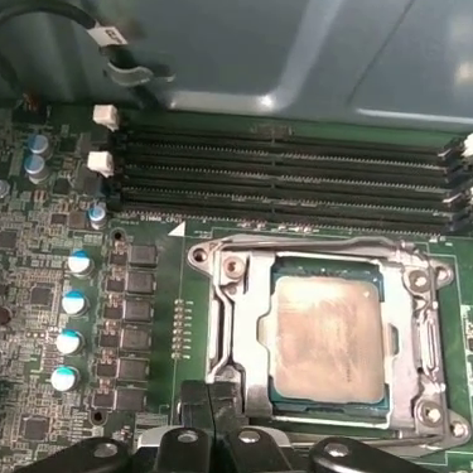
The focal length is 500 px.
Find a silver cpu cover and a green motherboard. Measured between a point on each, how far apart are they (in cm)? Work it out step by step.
Silver cpu cover: at (235, 326), depth ~ 18.0 cm
Green motherboard: at (15, 245), depth ~ 19.3 cm
Gap across the image ~ 8.8 cm
Depth gap = 19.3 - 18.0 = 1.3 cm
Total distance = sqrt(gap across the image**2 + depth gap**2) = sqrt(8.8**2 + 1.3**2) = 8.9 cm
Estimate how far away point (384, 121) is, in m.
0.211
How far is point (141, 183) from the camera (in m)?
0.199
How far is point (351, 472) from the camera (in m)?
0.101
